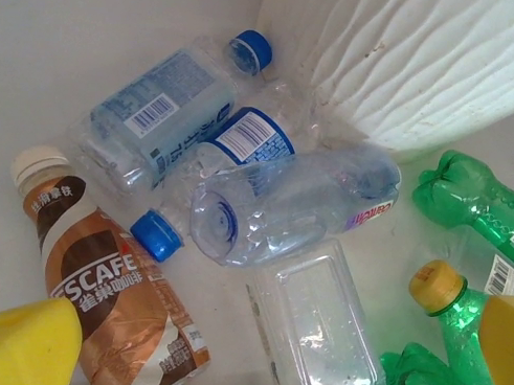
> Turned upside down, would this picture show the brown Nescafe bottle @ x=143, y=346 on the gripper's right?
Yes
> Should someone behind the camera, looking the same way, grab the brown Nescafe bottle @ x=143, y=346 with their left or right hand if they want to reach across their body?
Right
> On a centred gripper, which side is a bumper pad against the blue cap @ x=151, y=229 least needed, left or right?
Right
